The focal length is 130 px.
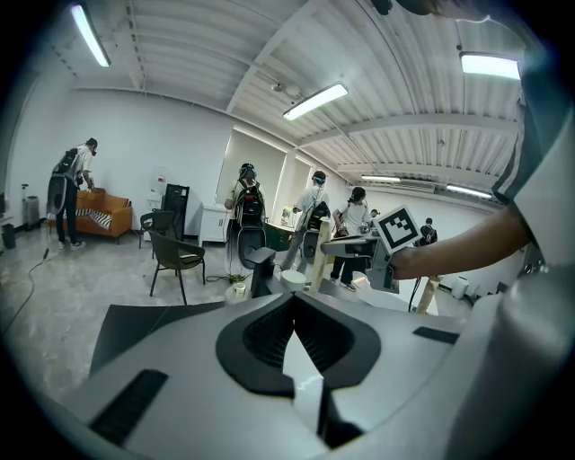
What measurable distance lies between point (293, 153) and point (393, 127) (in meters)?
2.58

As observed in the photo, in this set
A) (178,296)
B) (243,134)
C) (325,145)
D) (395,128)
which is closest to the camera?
(178,296)

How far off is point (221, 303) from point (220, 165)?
116.28 inches

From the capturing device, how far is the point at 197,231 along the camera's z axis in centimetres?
252.9

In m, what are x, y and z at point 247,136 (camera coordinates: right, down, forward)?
(-0.977, -2.138, 2.740)

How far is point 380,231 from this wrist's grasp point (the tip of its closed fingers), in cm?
17.7

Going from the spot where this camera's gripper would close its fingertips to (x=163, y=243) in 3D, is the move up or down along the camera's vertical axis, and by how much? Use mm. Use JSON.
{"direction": "down", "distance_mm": 72}

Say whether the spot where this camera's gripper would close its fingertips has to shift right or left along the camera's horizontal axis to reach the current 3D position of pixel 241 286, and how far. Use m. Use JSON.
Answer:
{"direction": "left", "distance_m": 0.126}

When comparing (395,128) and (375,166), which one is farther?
(375,166)

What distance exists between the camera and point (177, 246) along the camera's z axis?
2.920 ft

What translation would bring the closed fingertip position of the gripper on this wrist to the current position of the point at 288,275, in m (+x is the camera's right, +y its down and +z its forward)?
(-0.010, 0.102, 0.316)

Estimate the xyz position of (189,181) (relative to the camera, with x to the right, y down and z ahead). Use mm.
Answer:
(-1961, -894, 2226)

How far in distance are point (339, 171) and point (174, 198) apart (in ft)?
14.99

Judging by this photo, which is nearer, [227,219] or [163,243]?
[163,243]

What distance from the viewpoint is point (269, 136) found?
3.01 meters

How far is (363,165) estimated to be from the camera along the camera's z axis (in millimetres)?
3552

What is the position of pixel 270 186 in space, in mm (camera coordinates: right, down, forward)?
(-490, -1090, 3477)

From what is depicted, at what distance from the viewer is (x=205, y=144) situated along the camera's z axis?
221.2 centimetres

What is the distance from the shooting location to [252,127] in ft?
8.79

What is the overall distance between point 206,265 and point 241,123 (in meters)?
2.99

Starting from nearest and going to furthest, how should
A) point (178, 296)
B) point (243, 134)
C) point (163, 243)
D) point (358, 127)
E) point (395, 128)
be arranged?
point (163, 243) → point (178, 296) → point (395, 128) → point (358, 127) → point (243, 134)

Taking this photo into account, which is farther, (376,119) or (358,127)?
(358,127)

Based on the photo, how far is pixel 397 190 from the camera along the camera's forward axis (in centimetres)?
368.0

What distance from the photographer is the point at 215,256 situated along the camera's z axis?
2.11 meters

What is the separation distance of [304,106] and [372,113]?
113.7 centimetres

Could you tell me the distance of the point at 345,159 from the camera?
3.70 metres

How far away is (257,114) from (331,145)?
1952 millimetres
